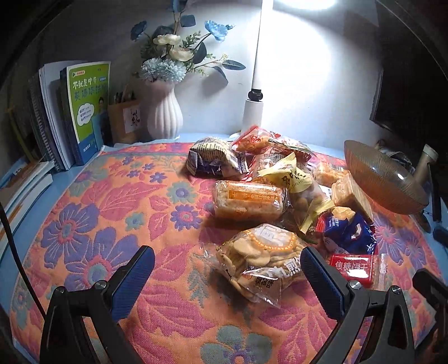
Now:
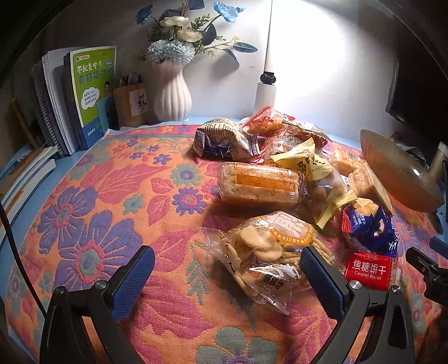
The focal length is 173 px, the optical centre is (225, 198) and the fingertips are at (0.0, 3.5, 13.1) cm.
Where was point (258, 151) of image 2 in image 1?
[247, 169]
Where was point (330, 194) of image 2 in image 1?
[311, 203]
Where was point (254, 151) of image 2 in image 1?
[243, 169]
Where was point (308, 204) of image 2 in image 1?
[292, 213]
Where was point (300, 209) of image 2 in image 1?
[284, 219]
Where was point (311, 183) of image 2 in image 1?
[294, 195]
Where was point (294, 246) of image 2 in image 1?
[279, 253]
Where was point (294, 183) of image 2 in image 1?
[278, 196]
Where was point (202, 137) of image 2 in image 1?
[195, 157]
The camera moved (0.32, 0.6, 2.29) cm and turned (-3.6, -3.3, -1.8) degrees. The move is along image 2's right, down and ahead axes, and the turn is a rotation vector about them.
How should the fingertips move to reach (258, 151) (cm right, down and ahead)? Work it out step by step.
Same point in image 1: (247, 169)
Lens distortion: small
Corrected for the turn = (247, 169) rotated by (3.6, 3.3, 1.8) degrees = (259, 158)
Shift in y = 158 - 151 = 7 px, too small to triangulate
Depth by eye ≈ 23.6 cm
Right of the camera ≈ 4.7 cm
Down from the camera ≈ -6.7 cm
Offset = (right, down, depth) - fingertips = (4.7, -6.7, 23.6) - (0.0, 3.5, 13.1) = (4.7, -10.2, 10.5) cm
Between the fingers? no
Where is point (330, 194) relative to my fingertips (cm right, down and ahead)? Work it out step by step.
Same point in image 1: (311, 203)
Lens distortion: too large to triangulate
Depth by eye ≈ 15.3 cm
Right of the camera ≈ 10.7 cm
Down from the camera ≈ -0.4 cm
Offset = (right, down, depth) - fingertips = (10.7, -0.4, 15.3) - (0.0, 3.5, 13.1) = (10.7, -3.9, 2.2) cm
Between the fingers? no
